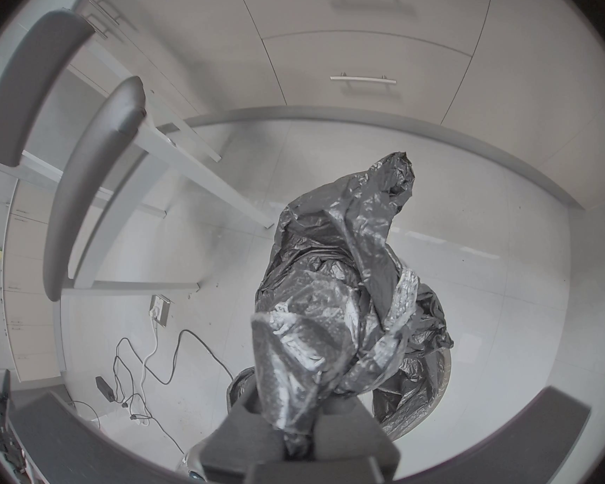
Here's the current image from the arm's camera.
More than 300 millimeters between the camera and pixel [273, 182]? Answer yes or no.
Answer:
yes
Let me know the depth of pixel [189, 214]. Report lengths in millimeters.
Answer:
618 millimeters
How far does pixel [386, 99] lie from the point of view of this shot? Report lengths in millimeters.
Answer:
381 millimeters
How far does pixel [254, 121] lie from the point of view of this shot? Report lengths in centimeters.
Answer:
64.7 centimeters
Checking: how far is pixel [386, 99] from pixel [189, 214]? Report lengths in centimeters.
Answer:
74.3 centimeters
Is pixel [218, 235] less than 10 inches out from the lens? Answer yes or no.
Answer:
no
